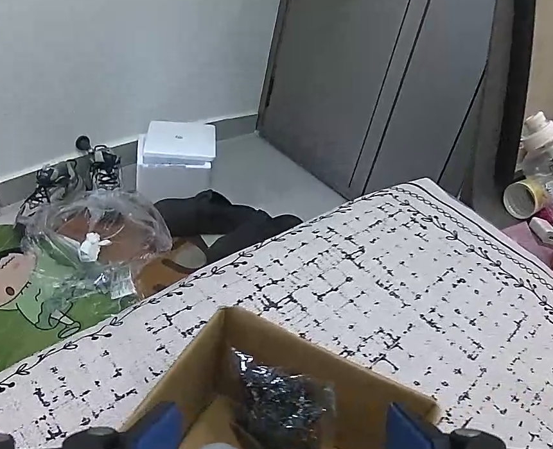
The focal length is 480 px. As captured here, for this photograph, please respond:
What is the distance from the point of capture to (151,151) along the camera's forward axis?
120.1 cm

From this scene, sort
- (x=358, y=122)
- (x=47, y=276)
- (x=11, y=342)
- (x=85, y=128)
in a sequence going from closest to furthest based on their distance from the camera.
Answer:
(x=11, y=342) → (x=47, y=276) → (x=85, y=128) → (x=358, y=122)

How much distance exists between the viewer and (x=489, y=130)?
2.229 feet

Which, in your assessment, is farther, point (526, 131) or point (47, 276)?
point (47, 276)

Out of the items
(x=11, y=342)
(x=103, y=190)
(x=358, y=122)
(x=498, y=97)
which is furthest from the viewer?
(x=358, y=122)

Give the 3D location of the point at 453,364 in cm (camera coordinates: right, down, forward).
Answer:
(16.2, 12.4, 40.1)

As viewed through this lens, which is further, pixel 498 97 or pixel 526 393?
pixel 498 97

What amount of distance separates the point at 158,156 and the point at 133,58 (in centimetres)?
29.4

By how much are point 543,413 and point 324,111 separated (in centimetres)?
120.0

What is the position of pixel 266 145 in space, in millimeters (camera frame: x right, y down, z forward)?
(-33, -271, 1627)

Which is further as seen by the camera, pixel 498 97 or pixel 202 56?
pixel 202 56

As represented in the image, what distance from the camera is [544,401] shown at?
37.7 cm

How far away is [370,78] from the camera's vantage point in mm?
1275

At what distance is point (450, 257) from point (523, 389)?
6.88 inches

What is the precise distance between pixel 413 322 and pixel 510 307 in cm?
12.9

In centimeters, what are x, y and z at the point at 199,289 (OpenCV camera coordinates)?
(-6.9, 5.7, 41.8)

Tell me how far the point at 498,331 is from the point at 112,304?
30.49 inches

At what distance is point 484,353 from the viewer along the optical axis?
413 mm

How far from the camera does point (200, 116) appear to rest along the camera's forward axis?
58.82 inches

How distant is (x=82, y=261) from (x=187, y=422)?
783mm

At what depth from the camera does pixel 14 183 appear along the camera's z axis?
3.756ft

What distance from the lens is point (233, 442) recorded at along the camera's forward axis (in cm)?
30.8

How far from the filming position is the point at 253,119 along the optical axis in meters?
1.650
